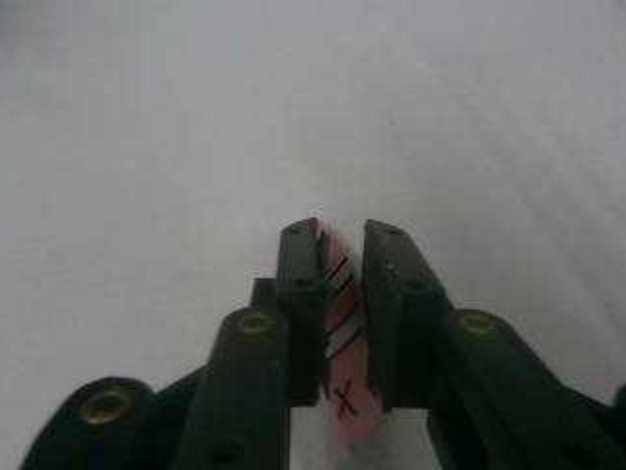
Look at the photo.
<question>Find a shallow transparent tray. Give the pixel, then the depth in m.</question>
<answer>No shallow transparent tray visible.</answer>
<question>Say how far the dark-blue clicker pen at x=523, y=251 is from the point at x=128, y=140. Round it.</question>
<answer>Not in this picture.</answer>
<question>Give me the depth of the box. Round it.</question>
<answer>No box visible.</answer>
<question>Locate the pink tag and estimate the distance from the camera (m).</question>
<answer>x=341, y=339, 0.09 meters</answer>
